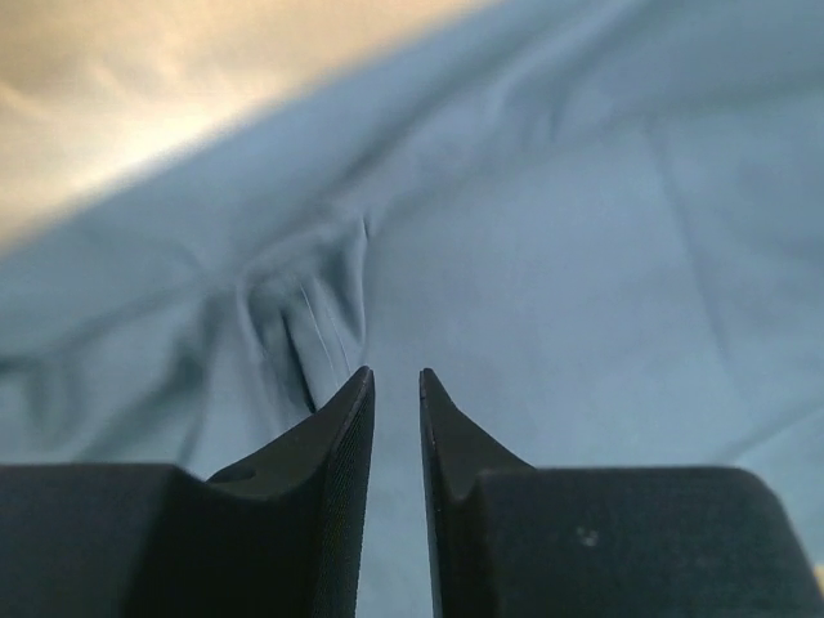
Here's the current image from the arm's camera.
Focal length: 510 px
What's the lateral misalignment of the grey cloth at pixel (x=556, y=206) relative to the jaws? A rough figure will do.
right: 7 cm

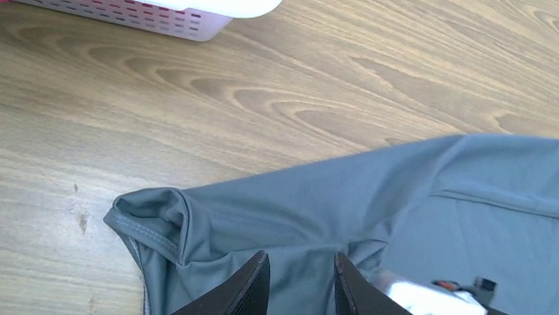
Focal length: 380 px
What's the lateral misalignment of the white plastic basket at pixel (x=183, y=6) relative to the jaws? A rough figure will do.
left: 7 cm

